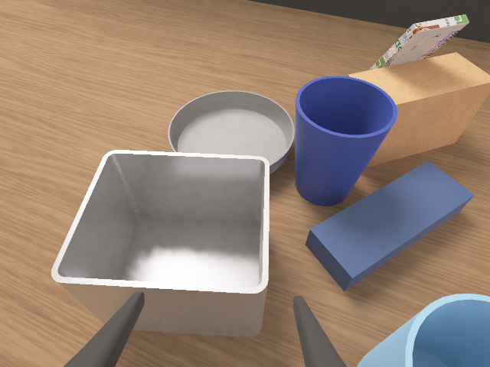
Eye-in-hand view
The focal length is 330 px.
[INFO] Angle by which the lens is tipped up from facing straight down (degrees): 39
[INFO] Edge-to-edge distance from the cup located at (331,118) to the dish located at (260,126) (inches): 0.4
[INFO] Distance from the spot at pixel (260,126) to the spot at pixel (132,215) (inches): 6.8
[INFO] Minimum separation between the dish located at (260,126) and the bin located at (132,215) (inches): 1.2
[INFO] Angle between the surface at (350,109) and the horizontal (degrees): 83
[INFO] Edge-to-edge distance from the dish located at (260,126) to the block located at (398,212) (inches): 2.9
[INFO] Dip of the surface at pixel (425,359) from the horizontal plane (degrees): 0
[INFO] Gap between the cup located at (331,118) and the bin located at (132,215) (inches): 1.6
